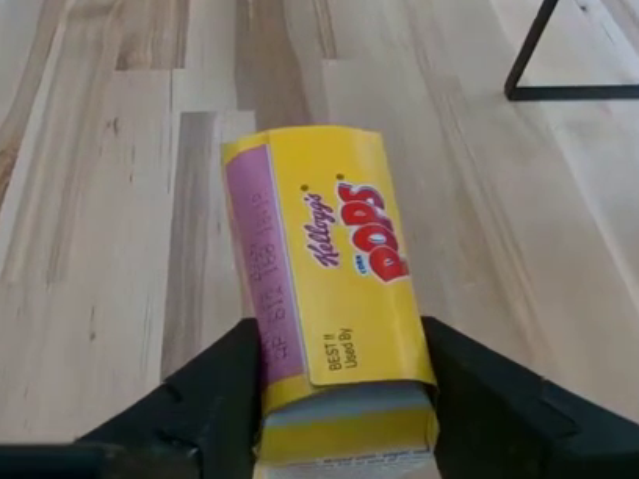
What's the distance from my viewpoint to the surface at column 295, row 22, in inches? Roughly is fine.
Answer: about 14 inches
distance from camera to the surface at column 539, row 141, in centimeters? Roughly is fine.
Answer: about 31 centimeters
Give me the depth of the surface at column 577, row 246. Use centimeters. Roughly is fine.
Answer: about 27 centimeters
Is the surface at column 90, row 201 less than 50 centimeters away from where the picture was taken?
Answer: yes
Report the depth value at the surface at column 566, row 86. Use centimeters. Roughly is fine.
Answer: about 34 centimeters
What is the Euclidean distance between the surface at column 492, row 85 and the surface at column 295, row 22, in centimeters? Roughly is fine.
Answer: about 14 centimeters
